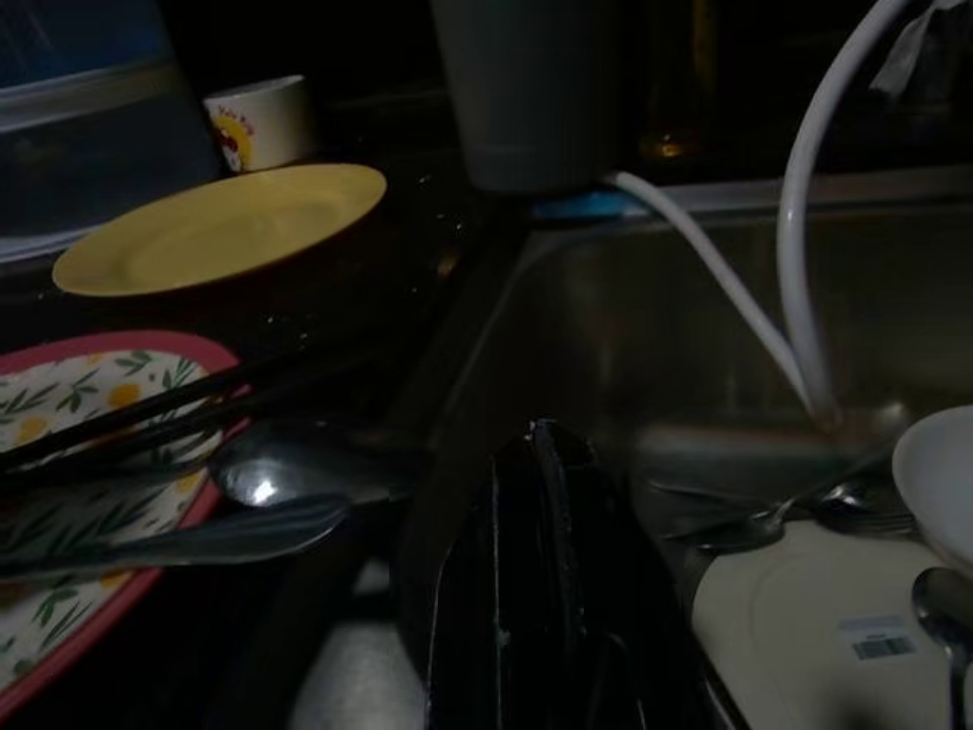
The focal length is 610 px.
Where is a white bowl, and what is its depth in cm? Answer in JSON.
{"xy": [934, 452], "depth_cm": 38.6}
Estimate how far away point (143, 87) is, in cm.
49.4
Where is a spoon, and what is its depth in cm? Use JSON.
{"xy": [940, 592], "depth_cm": 35.4}
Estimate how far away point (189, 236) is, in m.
0.48
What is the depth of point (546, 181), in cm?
40.9
